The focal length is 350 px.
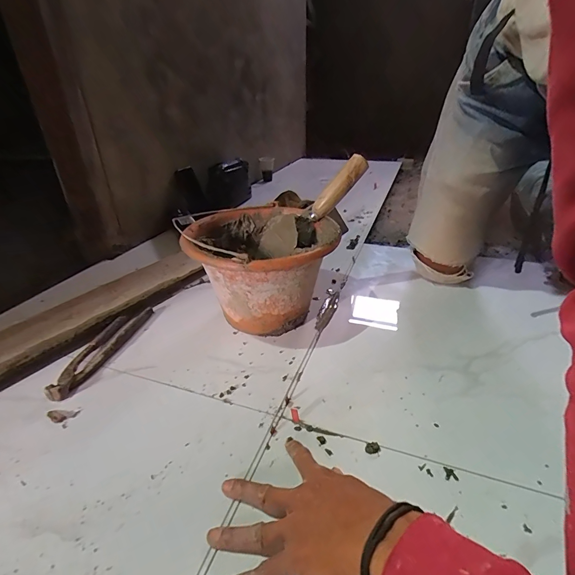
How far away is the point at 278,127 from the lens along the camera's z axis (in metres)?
1.700

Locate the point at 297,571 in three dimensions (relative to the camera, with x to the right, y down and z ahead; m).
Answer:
(0.007, 0.212, 0.263)

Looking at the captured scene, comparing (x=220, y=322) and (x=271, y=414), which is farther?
(x=220, y=322)

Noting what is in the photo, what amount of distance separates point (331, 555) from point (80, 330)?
52.6cm

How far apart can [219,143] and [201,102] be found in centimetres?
22.3

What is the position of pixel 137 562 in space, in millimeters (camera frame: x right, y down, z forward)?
(-134, 246, 315)

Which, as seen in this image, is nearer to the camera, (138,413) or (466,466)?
(466,466)

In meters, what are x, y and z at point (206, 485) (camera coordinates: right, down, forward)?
(-0.086, 0.211, 0.375)

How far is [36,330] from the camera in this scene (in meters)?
0.606

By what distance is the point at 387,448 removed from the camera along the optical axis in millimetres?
406

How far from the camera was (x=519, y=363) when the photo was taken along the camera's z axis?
52.1 cm

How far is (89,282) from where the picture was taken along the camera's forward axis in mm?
842

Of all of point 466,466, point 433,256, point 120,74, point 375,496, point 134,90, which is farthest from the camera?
point 134,90

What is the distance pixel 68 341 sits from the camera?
0.574m

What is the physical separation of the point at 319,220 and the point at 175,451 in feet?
1.390

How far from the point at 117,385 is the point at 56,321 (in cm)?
22.2

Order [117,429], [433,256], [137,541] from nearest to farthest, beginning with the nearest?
[137,541] → [117,429] → [433,256]

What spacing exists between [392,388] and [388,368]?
0.042m

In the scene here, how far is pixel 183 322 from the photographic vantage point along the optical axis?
2.115ft

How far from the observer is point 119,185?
1.083m

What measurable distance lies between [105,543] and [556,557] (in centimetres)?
40.5

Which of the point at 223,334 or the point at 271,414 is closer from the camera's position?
the point at 271,414

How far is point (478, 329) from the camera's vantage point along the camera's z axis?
60.7 cm
